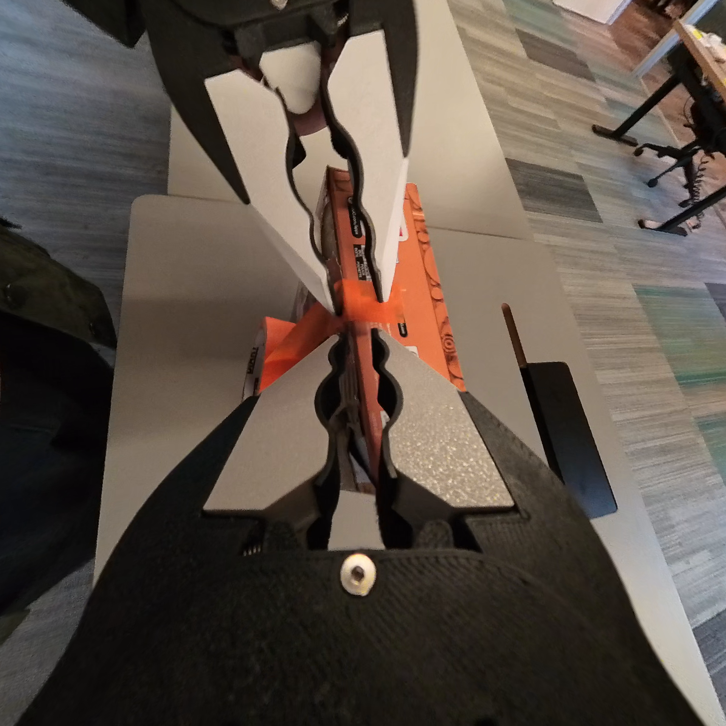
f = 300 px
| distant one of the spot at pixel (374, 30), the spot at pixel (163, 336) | the spot at pixel (163, 336) |
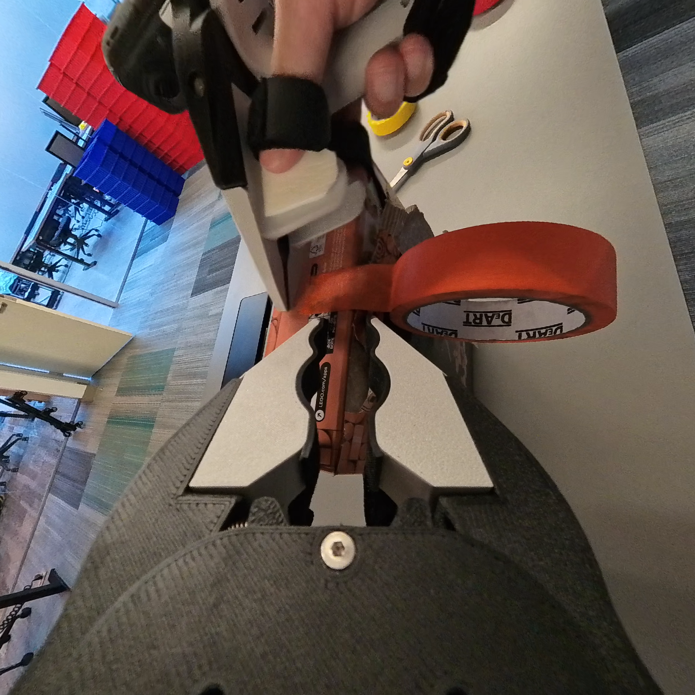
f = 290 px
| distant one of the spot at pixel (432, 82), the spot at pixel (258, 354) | the spot at pixel (258, 354) |
